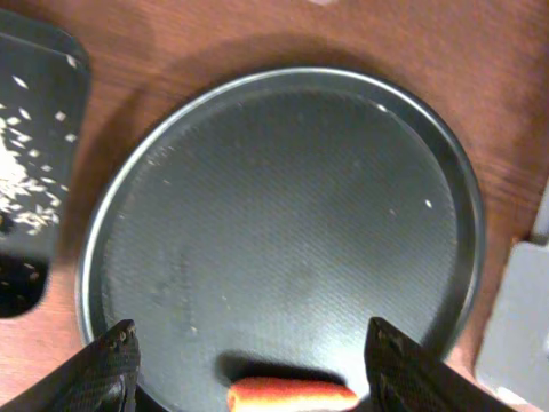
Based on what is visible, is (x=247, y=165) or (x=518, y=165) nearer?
(x=247, y=165)

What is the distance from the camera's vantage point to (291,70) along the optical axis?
0.897ft

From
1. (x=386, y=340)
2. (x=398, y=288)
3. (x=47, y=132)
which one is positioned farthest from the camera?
(x=398, y=288)

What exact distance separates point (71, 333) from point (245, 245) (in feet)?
0.506

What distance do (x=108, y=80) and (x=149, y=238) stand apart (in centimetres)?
11.9

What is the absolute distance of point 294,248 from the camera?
0.322 m

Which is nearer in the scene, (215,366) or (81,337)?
(81,337)

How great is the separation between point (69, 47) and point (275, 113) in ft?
0.491

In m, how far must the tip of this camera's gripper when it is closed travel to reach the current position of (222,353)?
0.250

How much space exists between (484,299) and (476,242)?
0.277 feet

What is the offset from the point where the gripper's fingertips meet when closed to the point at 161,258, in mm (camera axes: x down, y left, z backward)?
(7, 83, -194)

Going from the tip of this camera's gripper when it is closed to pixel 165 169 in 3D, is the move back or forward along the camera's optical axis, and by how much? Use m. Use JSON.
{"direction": "forward", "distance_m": 0.180}

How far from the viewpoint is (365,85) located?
0.295m

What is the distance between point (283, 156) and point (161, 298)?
5.93 inches

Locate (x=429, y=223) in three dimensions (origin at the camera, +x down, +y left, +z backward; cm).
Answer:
(1.7, -14.6, -35.8)

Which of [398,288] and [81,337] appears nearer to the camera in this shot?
[81,337]

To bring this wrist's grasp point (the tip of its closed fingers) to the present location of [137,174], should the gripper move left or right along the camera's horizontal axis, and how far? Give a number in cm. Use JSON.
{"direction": "left", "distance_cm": 9.4}

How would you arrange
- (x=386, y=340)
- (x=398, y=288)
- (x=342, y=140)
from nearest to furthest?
1. (x=386, y=340)
2. (x=342, y=140)
3. (x=398, y=288)

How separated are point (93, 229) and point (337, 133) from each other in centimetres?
20.2

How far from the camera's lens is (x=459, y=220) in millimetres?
366

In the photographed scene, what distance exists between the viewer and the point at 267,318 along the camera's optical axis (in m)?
0.330

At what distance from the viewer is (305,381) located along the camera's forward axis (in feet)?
1.148

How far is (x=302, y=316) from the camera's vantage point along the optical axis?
34.0 centimetres

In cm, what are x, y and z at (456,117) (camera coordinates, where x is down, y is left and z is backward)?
(-8.1, -16.6, -34.6)

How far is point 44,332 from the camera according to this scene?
277 millimetres

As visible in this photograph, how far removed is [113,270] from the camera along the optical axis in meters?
0.278

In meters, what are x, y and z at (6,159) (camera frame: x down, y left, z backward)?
(-0.032, 0.184, -0.243)
